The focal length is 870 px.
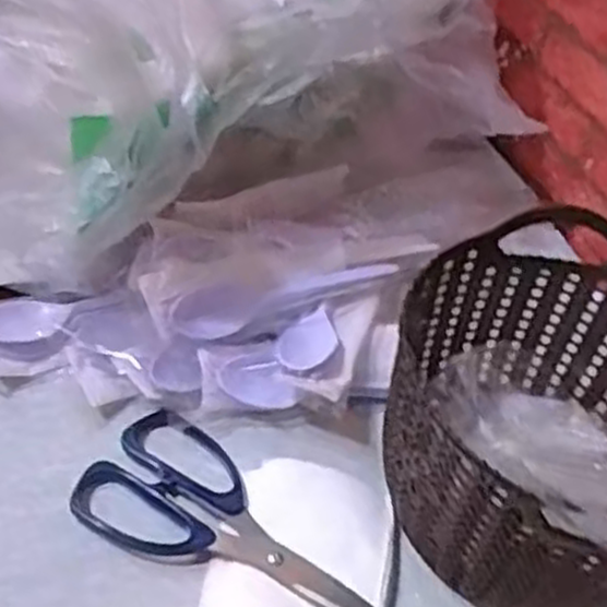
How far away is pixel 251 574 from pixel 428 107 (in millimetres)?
306

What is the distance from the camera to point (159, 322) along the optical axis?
1.493 ft

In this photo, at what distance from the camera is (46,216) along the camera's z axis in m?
0.407

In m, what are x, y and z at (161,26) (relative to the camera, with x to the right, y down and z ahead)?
(-0.071, -0.138, 0.430)

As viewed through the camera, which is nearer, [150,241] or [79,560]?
[79,560]

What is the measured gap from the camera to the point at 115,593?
1.331 feet

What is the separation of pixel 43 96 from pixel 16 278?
11.1 cm

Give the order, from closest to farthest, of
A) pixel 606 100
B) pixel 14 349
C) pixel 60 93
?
pixel 60 93 → pixel 14 349 → pixel 606 100

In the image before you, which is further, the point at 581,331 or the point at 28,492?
the point at 581,331

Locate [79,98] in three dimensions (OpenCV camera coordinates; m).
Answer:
(-0.112, -0.102, 0.428)

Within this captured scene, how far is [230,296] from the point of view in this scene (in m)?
0.482

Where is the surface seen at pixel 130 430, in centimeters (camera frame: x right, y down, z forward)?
(-9.2, 6.7, 45.8)

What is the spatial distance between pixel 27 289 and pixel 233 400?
0.136 meters

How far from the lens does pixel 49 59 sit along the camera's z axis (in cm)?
38.9

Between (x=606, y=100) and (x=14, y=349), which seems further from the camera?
(x=606, y=100)

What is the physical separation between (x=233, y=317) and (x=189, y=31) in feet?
0.503

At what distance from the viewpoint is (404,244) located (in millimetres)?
552

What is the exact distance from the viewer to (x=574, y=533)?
34.6cm

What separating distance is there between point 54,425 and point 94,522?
0.201 ft

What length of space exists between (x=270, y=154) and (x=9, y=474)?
25.2cm

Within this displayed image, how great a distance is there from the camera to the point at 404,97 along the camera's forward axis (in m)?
0.547

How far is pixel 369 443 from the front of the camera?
486 mm

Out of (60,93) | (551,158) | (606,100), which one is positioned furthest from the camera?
(551,158)
